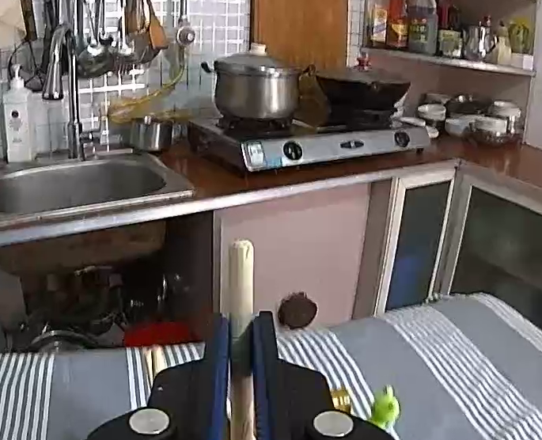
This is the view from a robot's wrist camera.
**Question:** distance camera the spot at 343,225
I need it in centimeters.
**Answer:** 146.2

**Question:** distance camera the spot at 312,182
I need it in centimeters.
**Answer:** 124.1

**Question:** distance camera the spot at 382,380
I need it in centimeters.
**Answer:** 55.2

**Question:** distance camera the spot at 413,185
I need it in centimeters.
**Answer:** 149.6

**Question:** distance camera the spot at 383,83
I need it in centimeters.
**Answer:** 144.9

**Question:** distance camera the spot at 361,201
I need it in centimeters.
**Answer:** 146.8

